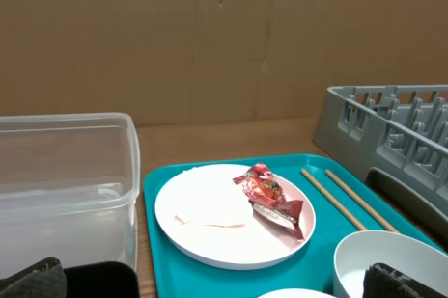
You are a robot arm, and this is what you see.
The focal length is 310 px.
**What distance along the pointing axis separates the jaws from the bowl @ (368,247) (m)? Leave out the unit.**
0.167

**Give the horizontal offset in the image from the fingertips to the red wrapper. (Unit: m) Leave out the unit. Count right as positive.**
0.069

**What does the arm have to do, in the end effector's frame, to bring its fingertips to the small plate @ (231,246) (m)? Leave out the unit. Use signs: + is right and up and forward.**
(0.016, -0.153, 0.192)

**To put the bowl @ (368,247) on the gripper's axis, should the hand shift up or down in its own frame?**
down

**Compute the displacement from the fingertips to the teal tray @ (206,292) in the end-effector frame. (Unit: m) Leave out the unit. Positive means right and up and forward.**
(-0.009, -0.160, 0.135)

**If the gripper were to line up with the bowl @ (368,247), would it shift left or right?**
right

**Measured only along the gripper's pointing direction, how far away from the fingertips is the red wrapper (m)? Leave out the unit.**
0.221

